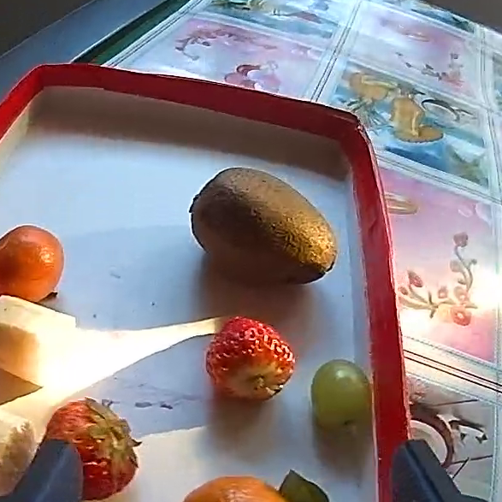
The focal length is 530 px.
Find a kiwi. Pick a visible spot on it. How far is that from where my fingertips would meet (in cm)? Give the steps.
Where the fingertips would meet: at (235, 444), depth ≈ 13.1 cm
Kiwi: at (262, 225), depth ≈ 20.1 cm
Forward = object depth - fingertip depth = 20.1 - 13.1 = 7.0 cm
Right of the fingertips ≈ 1.0 cm
Down from the fingertips ≈ -6.6 cm
Total distance = √(forward² + right² + down²) = √(7.0² + 1.0² + (-6.6)²) = 9.7 cm
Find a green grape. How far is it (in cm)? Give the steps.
Pixel: (339, 394)
Edge pixels: (341, 360), (341, 429)
Size in the image = 429 - 360 = 69 px
Actual size ≈ 2.5 cm
Distance from the camera = focal length × actual size / size in the image = 530 × 2.5 / 69 = 19.2 cm
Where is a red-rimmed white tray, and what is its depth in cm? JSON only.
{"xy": [149, 82], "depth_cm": 28.2}
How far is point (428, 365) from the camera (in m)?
0.220
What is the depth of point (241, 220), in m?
0.201
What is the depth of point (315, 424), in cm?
19.0
